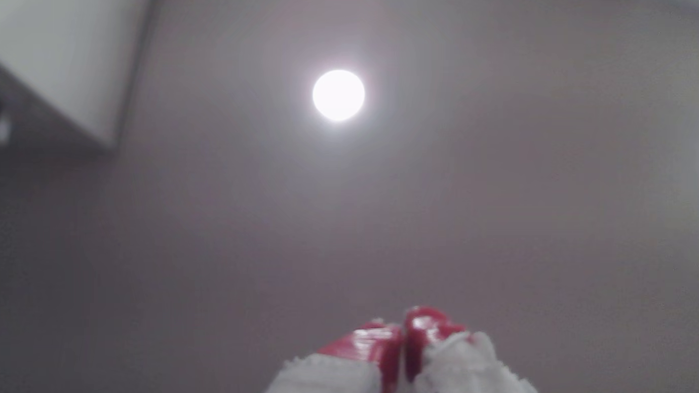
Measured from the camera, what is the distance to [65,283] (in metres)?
0.440

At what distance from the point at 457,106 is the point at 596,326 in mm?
195

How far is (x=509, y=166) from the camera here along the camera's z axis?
0.443 m

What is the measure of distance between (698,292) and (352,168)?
294 mm

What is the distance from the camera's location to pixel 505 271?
43.0 cm

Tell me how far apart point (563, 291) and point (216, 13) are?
0.339m

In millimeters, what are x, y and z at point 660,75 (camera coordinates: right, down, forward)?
(259, -101, 453)

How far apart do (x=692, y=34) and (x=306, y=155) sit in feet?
1.164

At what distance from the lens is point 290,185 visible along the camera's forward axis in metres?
0.445

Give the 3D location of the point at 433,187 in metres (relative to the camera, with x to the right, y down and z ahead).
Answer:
(0.059, -0.006, 0.441)

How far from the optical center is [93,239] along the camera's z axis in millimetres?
444

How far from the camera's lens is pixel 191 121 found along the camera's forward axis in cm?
45.5

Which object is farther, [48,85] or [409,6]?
[409,6]

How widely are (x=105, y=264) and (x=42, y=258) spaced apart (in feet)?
0.197

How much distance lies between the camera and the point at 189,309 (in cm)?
43.3

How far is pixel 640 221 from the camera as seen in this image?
0.433m

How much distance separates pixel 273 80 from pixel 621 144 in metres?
0.271

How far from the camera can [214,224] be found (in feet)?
1.450

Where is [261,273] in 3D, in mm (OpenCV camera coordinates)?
(-62, 54, 435)

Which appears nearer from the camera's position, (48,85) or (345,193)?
(48,85)
